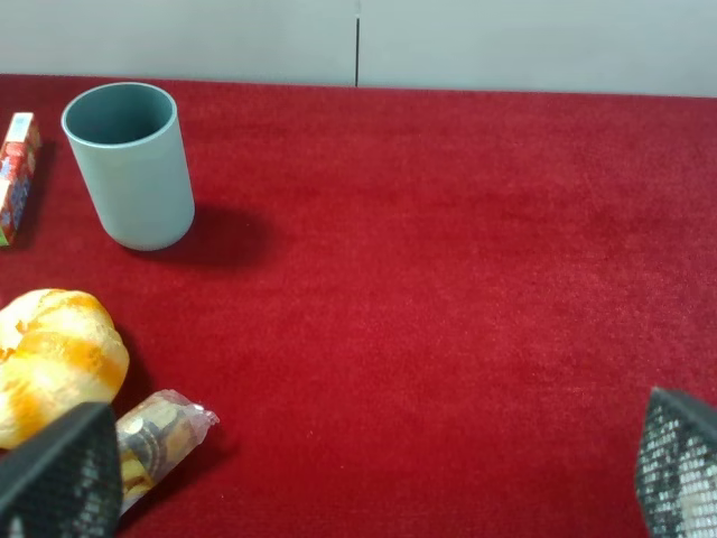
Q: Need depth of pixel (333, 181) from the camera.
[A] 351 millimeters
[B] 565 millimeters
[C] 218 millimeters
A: B
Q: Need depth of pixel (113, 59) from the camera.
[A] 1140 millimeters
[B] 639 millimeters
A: B
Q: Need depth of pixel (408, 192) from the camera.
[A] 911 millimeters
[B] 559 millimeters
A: B
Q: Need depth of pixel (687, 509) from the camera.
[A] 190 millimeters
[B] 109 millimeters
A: B
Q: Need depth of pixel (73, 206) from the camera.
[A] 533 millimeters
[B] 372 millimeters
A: A
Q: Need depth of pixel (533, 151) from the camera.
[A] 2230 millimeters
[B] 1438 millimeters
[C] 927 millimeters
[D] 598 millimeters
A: D
